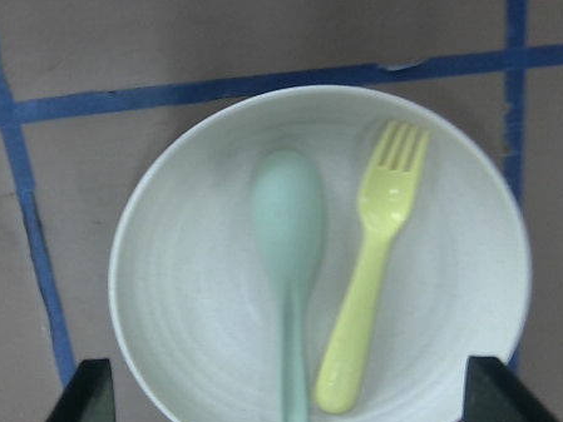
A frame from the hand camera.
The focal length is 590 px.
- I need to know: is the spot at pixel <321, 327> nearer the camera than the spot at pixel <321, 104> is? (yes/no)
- no
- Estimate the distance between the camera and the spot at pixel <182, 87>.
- 10.7 inches
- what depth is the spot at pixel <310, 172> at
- 11.3 inches
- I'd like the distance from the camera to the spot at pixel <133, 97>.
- 10.7 inches
